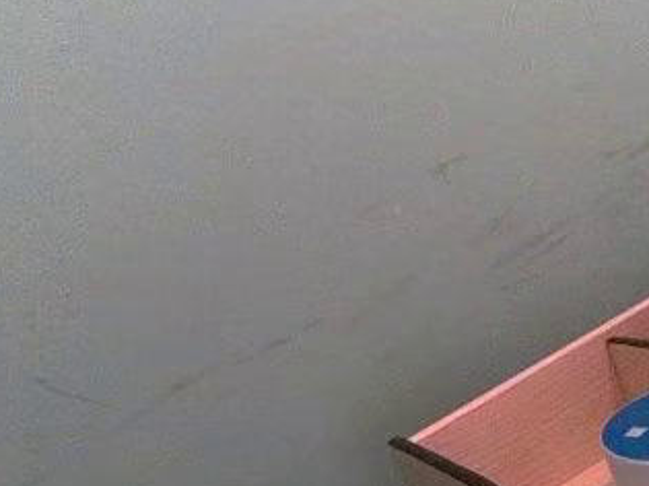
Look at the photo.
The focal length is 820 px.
I'd like the distance from the camera to point (227, 46).
A. 795 millimetres
B. 364 millimetres
C. 1741 millimetres
B
I'd like the distance from the camera to point (598, 176).
A. 809 millimetres
B. 429 millimetres
B
I'd like the distance from the camera to point (44, 295).
A. 729 millimetres
B. 1046 millimetres
C. 355 millimetres
D. 509 millimetres
C
I'd like the distance from the camera to point (252, 50).
A. 367 millimetres
B. 228 millimetres
A
